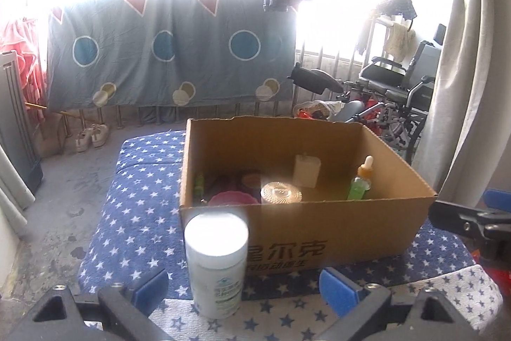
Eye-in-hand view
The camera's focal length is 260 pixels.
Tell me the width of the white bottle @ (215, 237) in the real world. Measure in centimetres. Approx. 5.1 centimetres.
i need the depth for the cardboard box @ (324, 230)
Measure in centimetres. Approx. 28.2 centimetres.
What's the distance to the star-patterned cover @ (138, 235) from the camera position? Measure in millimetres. Approx. 355 millimetres.
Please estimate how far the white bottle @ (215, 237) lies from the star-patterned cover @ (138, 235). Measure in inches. Approx. 7.5 inches.
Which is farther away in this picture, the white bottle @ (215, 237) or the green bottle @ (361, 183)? The green bottle.
